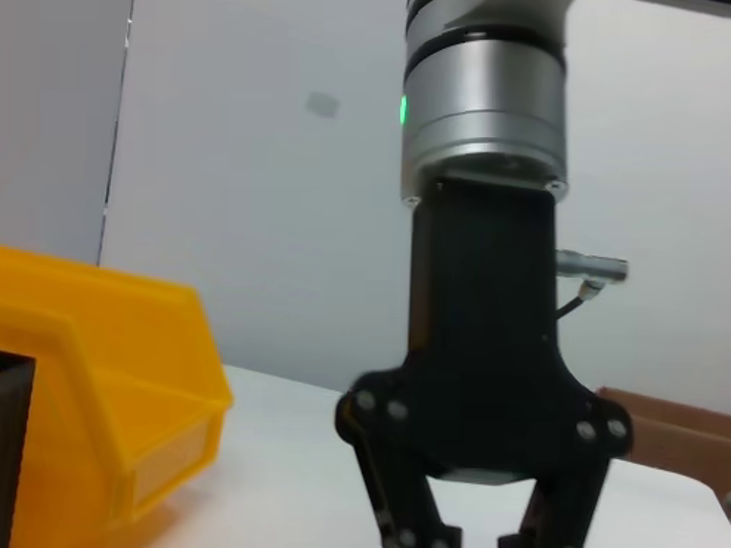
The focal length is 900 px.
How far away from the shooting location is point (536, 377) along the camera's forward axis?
0.264 metres

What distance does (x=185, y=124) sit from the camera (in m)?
0.893

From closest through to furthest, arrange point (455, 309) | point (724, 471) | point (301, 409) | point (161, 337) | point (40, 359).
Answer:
1. point (455, 309)
2. point (40, 359)
3. point (161, 337)
4. point (301, 409)
5. point (724, 471)

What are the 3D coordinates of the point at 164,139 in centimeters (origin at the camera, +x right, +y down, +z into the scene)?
(-20.0, -13.4, 89.3)

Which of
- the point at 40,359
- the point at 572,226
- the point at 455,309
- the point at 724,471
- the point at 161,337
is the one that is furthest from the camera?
the point at 572,226

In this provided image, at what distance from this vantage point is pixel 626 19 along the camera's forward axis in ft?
8.562

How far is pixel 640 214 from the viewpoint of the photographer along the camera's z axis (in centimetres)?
271.0

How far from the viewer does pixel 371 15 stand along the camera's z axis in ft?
2.926

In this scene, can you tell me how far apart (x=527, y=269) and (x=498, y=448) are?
0.180 feet

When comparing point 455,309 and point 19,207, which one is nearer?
point 455,309

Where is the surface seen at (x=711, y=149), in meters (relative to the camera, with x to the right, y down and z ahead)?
(0.977, -0.350, 2.653)

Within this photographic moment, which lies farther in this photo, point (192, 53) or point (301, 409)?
point (192, 53)

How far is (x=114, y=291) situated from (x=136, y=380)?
5.4 centimetres

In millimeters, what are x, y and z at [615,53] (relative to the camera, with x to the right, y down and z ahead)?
(700, -620, 2628)

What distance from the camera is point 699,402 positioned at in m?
2.749

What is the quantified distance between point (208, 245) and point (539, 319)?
672 mm

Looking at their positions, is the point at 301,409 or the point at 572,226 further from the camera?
the point at 572,226

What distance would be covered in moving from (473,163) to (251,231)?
652mm

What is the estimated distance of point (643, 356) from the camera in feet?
9.060

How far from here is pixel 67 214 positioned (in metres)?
0.828

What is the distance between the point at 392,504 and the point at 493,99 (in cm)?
12.2

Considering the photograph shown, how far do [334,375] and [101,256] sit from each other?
0.268 meters

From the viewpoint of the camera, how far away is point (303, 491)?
1.859 feet
